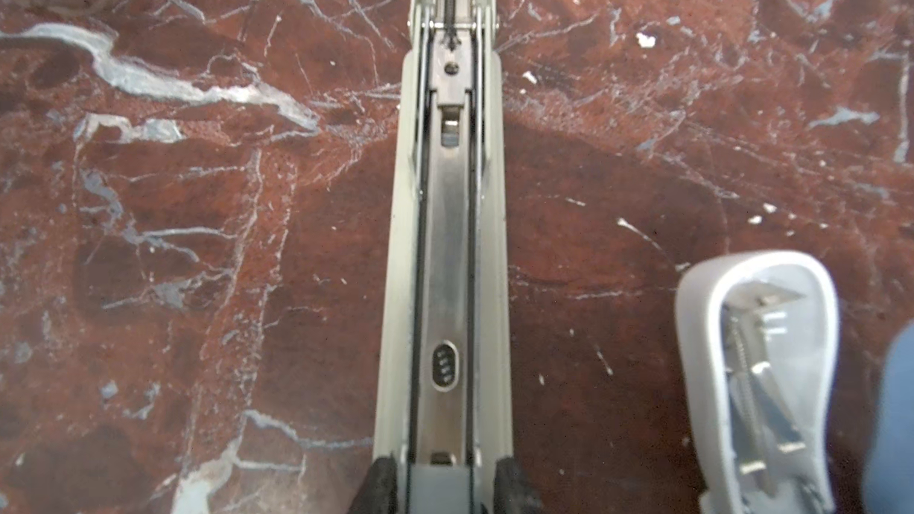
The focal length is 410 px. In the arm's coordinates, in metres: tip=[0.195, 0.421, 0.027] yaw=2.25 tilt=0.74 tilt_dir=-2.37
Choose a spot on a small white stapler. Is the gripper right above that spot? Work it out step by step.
Small white stapler: at (755, 380)
Spot straight below the gripper: (441, 460)
Offset right in the picture ≈ 0.071 m
Offset up in the picture ≈ 0.020 m
Picture right, in the arm's axes = (cos(yaw), sin(yaw)) = (cos(2.25), sin(2.25)) = (-0.628, 0.778)
Picture up, in the arm's axes = (-sin(yaw), cos(yaw)) = (-0.778, -0.628)
Move = offset right × picture right + offset up × picture up = 0.071 × (-0.628, 0.778) + 0.020 × (-0.778, -0.628) = (-0.060, 0.043) m
Target = tip + move = (0.195, 0.421) + (-0.060, 0.043) = (0.135, 0.464) m
Length of the move = √((-0.060)² + 0.043²) = 0.074 m
Lined up (within 0.02 m)? 0.074 ≥ 0.02, so no
